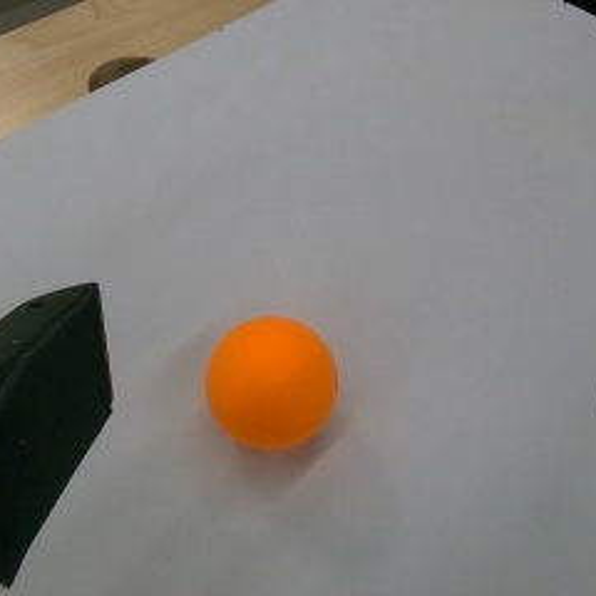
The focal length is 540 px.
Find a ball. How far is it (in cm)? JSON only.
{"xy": [271, 381], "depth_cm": 15.2}
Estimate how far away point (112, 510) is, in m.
0.159
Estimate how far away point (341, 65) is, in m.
0.292
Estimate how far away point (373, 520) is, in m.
0.165
